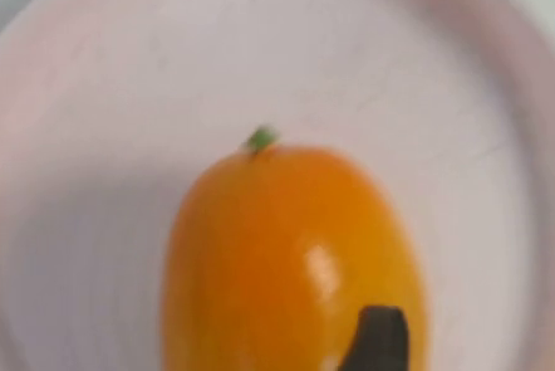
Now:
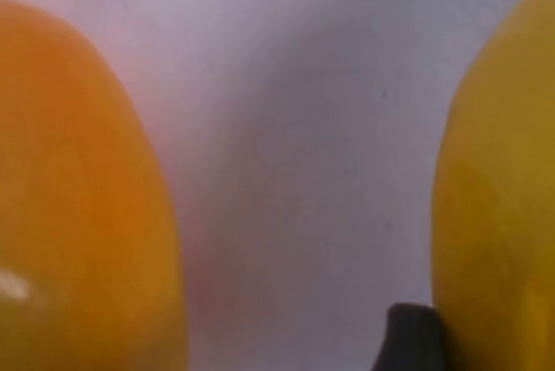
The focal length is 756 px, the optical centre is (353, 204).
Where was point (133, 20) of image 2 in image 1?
[77, 122]
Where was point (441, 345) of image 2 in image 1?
on the gripper
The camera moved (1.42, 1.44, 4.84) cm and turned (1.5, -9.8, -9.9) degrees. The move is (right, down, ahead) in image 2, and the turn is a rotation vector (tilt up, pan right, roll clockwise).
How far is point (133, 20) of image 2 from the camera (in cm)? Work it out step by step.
Same point in image 1: (77, 122)
Lens distortion: small
Corrected for the turn = (77, 122) rotated by (-1.5, 9.8, 9.9) degrees = (232, 112)
Disparity in x = 232 - 133 = 99 px
Pixels from centre = 232 - 353 = -121 px
Depth = (focal length · move right - pixels from centre · move ahead) / disparity = (756 · 1.42 - (-121) · 4.84) / 99 = (1073.52 - (-585.64)) / 99 = 1659.16 / 99 = 16.8 cm
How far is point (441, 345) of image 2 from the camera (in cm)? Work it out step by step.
Same point in image 1: it moves with the camera, so can't triangulate
Depth ≈ 9.8 cm
